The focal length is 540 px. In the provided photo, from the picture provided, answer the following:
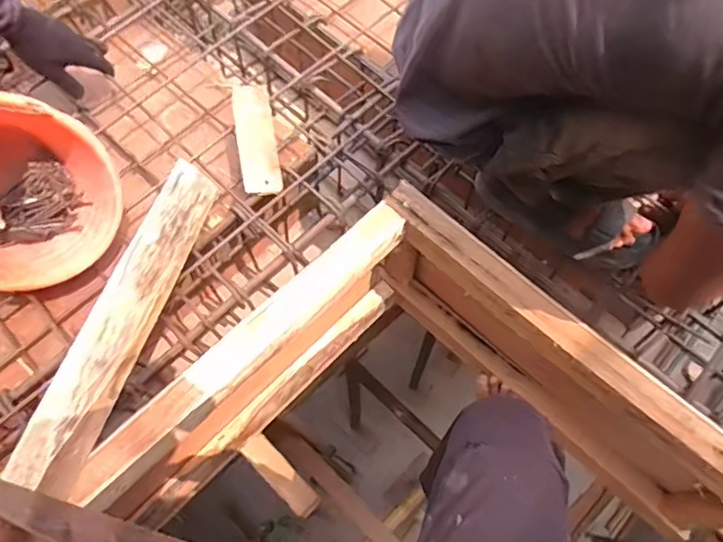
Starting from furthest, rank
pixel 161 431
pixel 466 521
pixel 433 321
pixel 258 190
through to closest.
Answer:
pixel 433 321, pixel 258 190, pixel 161 431, pixel 466 521

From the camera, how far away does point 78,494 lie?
1.950 feet

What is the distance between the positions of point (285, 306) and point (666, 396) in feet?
1.605

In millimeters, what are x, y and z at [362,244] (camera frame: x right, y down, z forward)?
(2, -35, 743)

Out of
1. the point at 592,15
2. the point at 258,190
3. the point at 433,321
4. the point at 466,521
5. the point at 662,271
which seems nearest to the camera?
the point at 592,15

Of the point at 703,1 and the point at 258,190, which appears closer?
the point at 703,1

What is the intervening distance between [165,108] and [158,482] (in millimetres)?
638

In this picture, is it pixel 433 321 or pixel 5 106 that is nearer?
pixel 5 106

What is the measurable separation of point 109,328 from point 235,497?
0.486 metres

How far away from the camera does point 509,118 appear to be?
0.569 metres

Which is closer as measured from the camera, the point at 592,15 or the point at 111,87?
the point at 592,15

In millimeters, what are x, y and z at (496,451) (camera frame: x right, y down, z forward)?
(125, 166, 488)

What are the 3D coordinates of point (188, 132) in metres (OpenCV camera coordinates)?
(-0.297, -0.238, 0.950)

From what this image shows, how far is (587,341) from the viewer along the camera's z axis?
66.7cm

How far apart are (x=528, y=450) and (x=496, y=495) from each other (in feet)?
0.194

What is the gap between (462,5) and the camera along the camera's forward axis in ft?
1.618

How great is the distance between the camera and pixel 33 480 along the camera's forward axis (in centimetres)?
54.5

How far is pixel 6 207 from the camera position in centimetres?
80.1

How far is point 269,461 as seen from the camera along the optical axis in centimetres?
100.2

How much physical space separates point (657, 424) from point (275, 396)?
22.97 inches

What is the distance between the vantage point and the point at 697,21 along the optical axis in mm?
333

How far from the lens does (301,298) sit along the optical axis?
722 mm

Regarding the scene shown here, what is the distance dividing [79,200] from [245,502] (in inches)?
22.83
